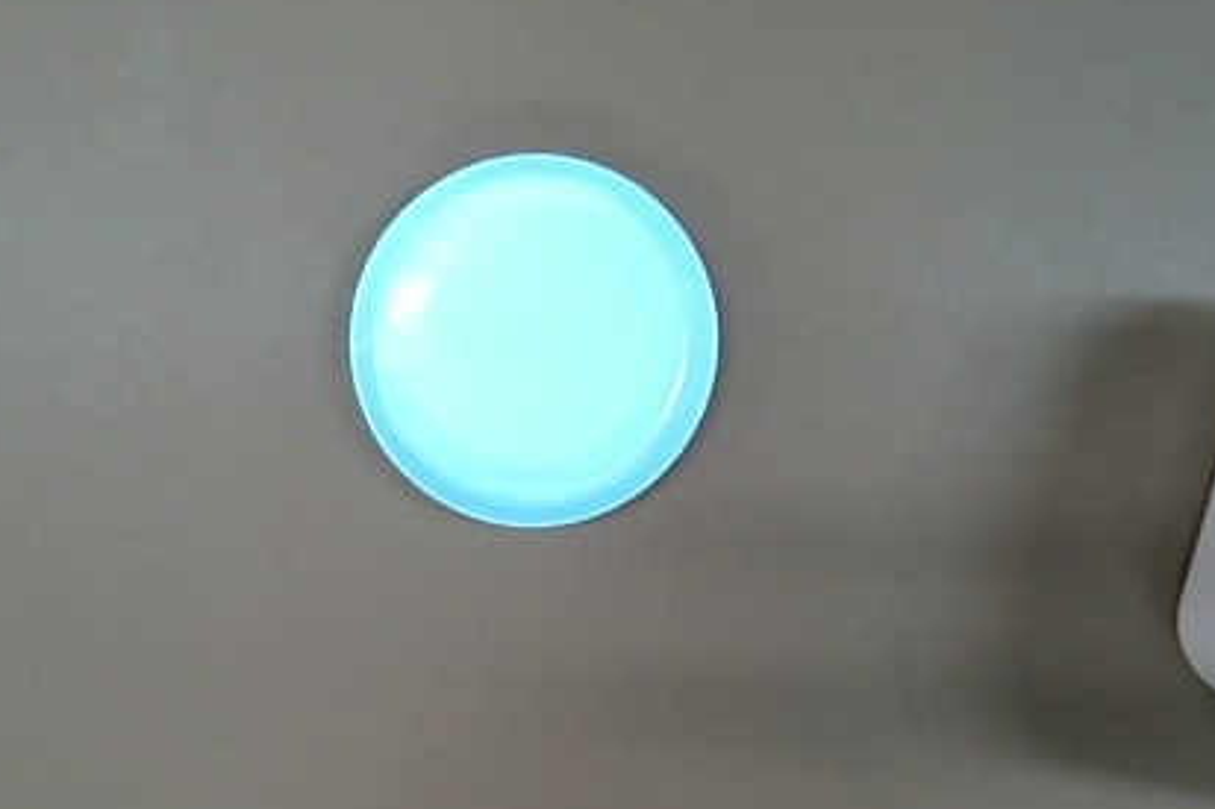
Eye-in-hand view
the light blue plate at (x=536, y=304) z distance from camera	58 centimeters
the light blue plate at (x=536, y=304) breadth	18 centimeters
